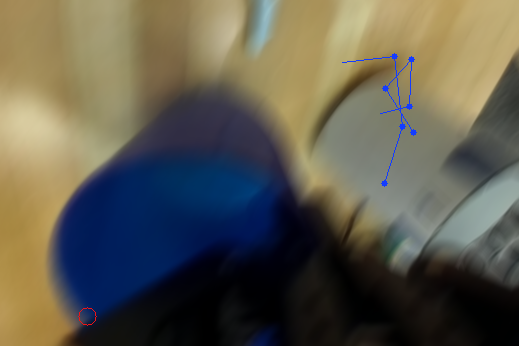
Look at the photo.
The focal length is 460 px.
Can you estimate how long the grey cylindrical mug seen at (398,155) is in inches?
4.3 inches
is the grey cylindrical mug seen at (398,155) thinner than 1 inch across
No
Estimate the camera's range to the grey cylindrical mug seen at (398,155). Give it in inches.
9.2 inches
